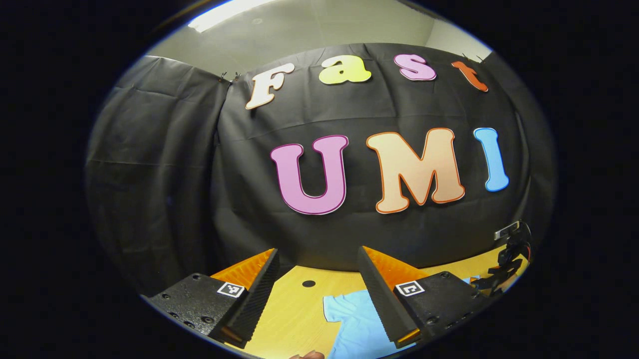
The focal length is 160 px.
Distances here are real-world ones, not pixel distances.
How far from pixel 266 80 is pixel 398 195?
35.72 inches

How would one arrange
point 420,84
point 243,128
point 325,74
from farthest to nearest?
point 243,128 → point 325,74 → point 420,84

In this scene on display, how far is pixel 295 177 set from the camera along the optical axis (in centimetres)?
57.4

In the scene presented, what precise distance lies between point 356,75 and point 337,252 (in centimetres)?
84.5

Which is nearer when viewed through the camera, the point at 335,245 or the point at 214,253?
the point at 335,245

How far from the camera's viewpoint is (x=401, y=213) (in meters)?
0.452

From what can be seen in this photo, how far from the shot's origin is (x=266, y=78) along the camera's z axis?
0.687m

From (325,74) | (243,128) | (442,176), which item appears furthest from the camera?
(243,128)

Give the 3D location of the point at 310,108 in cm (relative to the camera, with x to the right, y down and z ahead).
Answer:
(-3.3, -33.9, 58.0)

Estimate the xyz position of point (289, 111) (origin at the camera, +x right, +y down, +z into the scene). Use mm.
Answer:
(-123, -339, 607)

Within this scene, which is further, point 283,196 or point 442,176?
point 283,196

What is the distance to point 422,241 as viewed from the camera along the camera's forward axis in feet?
1.417

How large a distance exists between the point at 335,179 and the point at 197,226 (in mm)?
693

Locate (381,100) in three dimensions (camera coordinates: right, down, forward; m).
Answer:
(0.242, -0.360, 0.506)

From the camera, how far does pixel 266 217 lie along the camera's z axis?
62.0cm

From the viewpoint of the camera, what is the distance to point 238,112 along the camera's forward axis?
69.9 centimetres

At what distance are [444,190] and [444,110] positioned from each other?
37.4 cm

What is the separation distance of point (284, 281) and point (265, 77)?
116.5 cm

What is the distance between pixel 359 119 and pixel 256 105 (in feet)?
1.687

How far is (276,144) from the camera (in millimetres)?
607

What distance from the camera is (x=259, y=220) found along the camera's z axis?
0.633 m

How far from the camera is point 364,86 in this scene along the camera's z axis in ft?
1.728

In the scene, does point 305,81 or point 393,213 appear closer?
point 393,213
